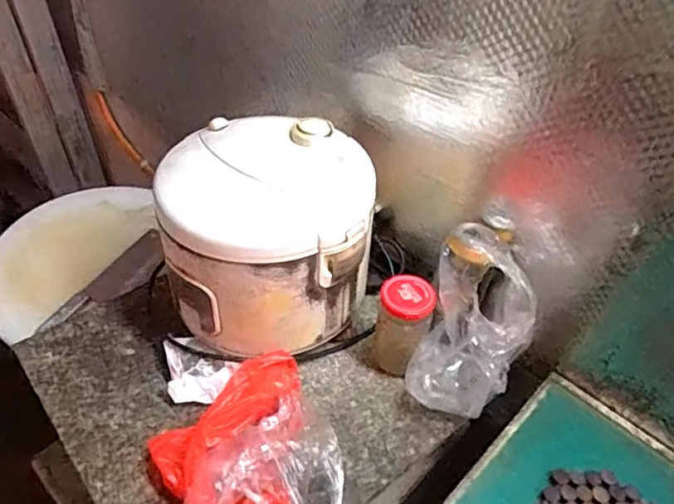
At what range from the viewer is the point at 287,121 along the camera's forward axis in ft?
2.372

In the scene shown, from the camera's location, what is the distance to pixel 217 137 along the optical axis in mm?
671

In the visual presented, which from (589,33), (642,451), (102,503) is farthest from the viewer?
(642,451)

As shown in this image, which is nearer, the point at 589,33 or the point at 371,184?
the point at 589,33

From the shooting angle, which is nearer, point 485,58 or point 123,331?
point 485,58

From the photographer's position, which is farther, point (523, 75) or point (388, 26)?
point (388, 26)

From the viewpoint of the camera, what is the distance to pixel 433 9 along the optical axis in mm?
641

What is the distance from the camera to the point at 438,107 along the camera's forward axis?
2.244ft

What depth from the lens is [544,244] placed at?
0.694 m

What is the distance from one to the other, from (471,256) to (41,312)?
663mm

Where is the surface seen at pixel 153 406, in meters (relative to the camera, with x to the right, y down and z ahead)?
(-0.219, 0.185, 0.684)

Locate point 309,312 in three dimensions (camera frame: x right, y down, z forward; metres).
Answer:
(-0.033, 0.071, 0.674)

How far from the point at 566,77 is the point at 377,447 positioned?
45.1 centimetres

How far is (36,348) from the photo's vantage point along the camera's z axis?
0.746 meters

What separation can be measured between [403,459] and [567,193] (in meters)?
0.354

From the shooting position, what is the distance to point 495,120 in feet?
2.122

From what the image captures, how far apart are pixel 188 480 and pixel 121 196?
0.625 meters

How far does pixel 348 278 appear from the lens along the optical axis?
69.1 centimetres

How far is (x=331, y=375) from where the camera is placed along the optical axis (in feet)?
2.403

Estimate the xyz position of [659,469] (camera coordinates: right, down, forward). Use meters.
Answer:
(0.368, 0.249, 0.654)

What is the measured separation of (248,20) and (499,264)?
22.99 inches

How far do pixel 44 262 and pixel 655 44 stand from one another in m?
0.924

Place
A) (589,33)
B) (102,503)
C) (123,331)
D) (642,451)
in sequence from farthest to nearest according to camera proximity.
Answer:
(123,331) > (642,451) > (102,503) > (589,33)
